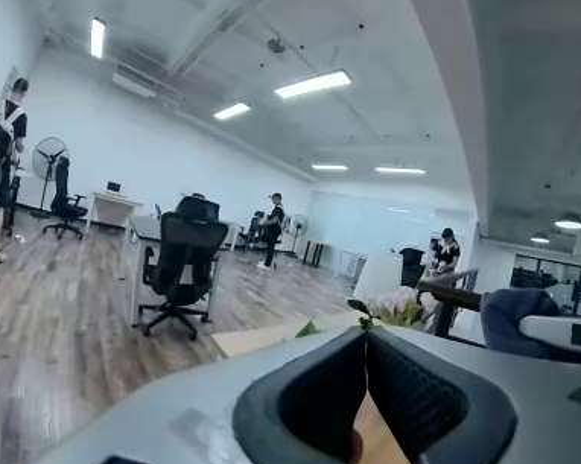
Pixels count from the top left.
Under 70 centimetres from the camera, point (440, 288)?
No.
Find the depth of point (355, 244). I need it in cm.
I'd say 548.6 centimetres.
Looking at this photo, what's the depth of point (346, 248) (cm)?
Estimated at 560.7 centimetres.
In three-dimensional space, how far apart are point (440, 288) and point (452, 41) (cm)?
Estimated: 120.0 centimetres.
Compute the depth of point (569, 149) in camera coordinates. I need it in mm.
1693 millimetres from the camera.
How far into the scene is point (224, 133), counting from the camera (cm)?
About 510.2 centimetres from the camera.
